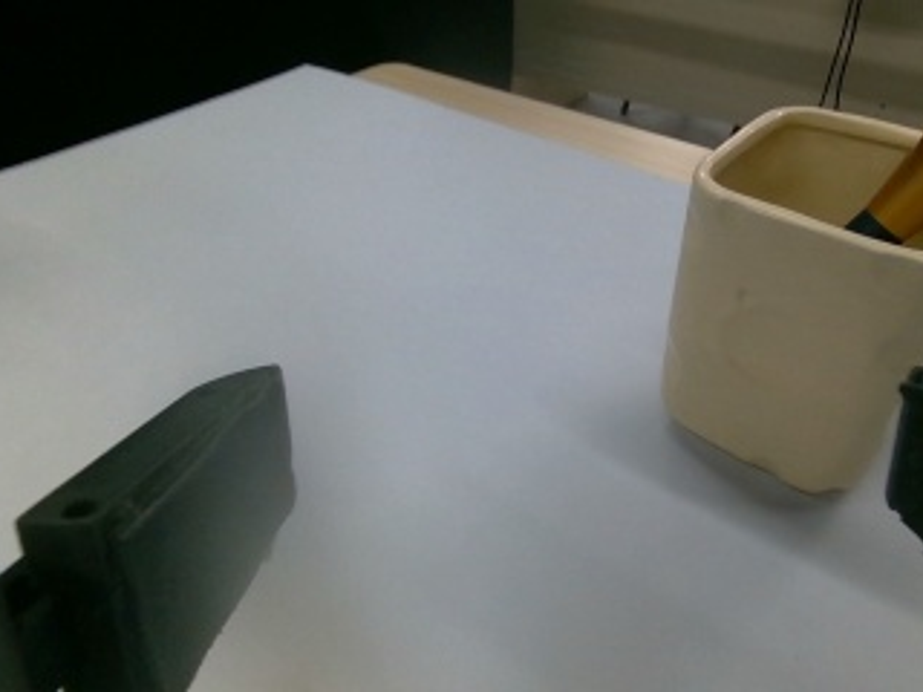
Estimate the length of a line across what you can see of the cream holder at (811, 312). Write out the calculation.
Actual span ≈ 12.8 cm
Edge pixels: (727, 450), (883, 122)
Span in pixels = sqrt((883 - 727)^2 + (450 - 122)^2) = 363 px
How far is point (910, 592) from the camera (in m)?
0.203
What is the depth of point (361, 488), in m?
0.240
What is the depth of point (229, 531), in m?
0.073
